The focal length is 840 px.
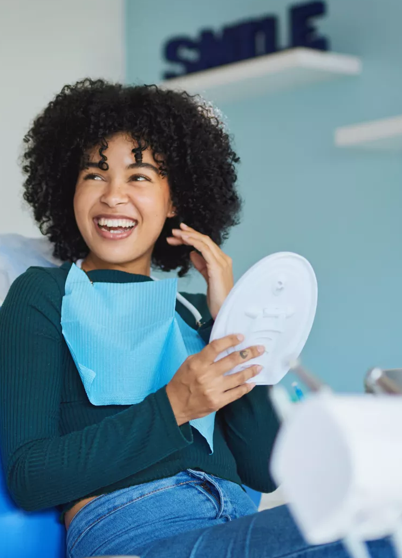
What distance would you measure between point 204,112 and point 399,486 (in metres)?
1.22

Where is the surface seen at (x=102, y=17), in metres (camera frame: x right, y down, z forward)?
(-0.45, -1.19, 3.80)

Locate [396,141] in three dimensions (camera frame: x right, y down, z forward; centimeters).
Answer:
(62, -44, 265)

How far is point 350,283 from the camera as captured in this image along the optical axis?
2.94 metres

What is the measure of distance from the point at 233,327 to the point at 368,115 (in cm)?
201

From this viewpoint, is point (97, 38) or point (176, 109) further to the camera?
point (97, 38)

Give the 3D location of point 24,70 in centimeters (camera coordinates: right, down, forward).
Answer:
(-74, -88, 351)

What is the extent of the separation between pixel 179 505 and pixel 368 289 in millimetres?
1874

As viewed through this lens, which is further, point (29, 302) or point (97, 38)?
point (97, 38)

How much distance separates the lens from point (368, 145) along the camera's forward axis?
8.95ft

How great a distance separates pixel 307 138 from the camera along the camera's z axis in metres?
3.08

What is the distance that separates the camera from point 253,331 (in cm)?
106

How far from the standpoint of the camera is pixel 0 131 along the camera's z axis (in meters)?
3.41

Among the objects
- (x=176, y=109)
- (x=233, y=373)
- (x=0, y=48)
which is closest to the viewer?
(x=233, y=373)

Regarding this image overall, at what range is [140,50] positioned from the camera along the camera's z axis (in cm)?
378

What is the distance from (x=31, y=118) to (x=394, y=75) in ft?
5.00

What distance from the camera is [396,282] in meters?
2.80

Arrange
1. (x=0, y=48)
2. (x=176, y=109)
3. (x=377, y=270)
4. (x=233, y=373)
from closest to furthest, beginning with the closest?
1. (x=233, y=373)
2. (x=176, y=109)
3. (x=377, y=270)
4. (x=0, y=48)

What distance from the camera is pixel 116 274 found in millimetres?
1403

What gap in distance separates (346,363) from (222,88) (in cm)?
112

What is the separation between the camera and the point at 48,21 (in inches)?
143

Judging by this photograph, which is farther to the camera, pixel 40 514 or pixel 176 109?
pixel 176 109

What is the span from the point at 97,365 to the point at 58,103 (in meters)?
0.57
